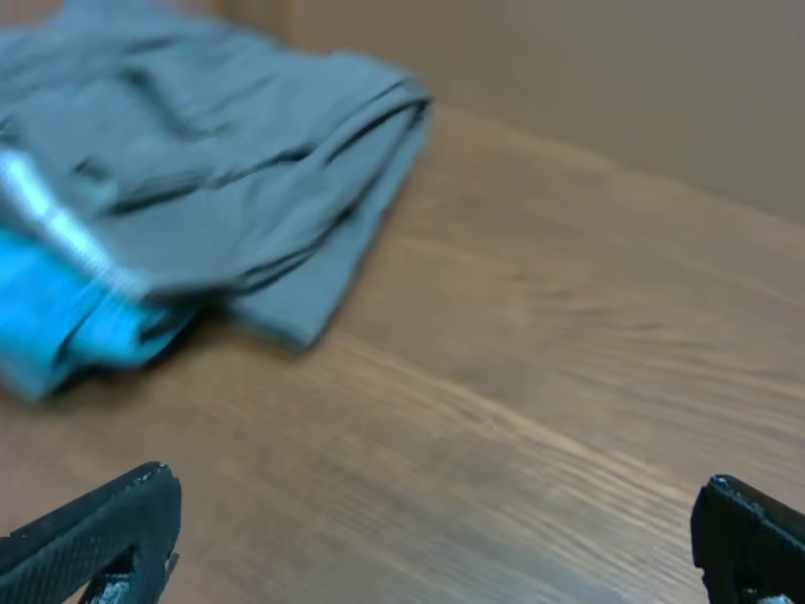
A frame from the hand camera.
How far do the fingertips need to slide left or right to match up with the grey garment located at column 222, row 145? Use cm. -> left 12.4
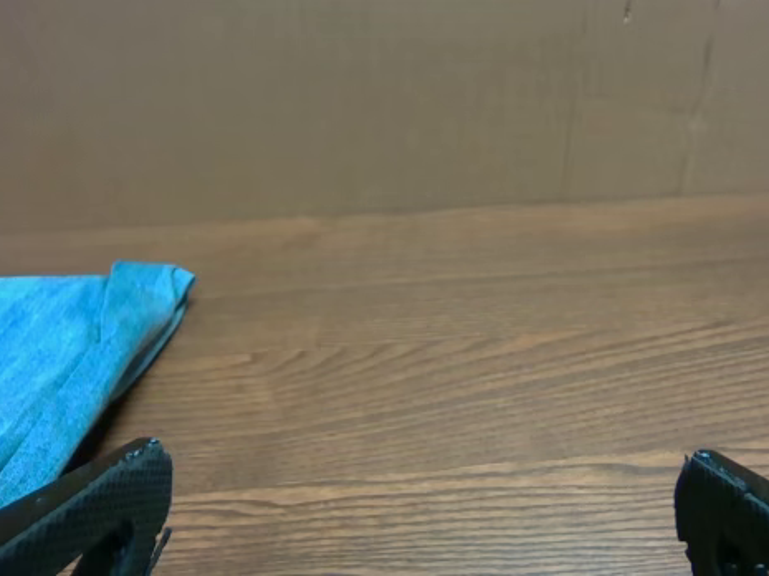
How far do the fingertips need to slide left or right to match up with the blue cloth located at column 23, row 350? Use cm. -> left 27.3
